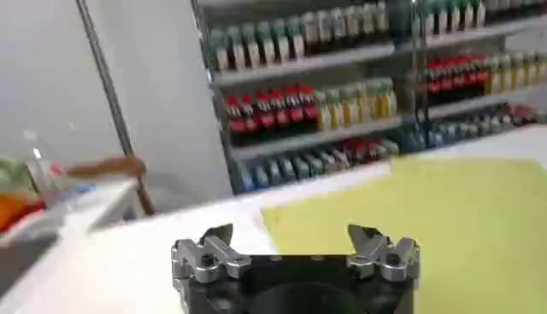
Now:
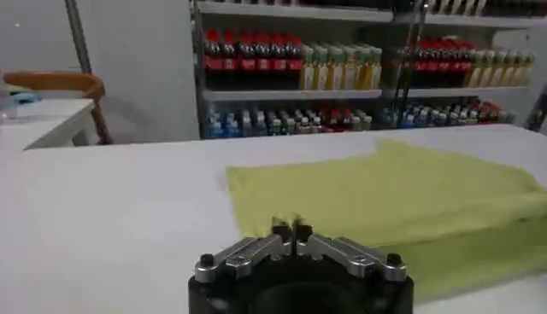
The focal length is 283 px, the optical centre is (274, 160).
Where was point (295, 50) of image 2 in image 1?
[308, 98]
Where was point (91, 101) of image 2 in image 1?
[135, 179]
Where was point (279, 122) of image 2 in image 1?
[306, 166]
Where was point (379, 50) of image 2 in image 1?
[390, 81]
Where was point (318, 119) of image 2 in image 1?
[344, 157]
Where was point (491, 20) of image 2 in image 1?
[493, 29]
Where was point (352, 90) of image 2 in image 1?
[371, 122]
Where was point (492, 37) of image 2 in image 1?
[504, 42]
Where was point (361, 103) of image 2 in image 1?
[385, 132]
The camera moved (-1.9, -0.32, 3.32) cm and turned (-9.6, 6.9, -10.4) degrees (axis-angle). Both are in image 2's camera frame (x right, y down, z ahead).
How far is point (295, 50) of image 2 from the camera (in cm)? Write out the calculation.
Same point in image 1: (308, 98)
Lens distortion: small
With the camera's turn undone = (308, 98) rotated by (9.6, -6.9, 10.4) degrees = (290, 52)
Parallax in x = 290 - 295 = -5 px, too small to triangulate
Estimated depth ≈ 128.8 cm
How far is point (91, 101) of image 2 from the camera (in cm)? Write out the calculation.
Same point in image 1: (135, 179)
Lens distortion: small
With the camera's turn undone = (135, 179) rotated by (9.6, -6.9, 10.4) degrees = (91, 100)
Parallax in y = 100 - 101 = -1 px, too small to triangulate
Estimated depth ≈ 84.5 cm
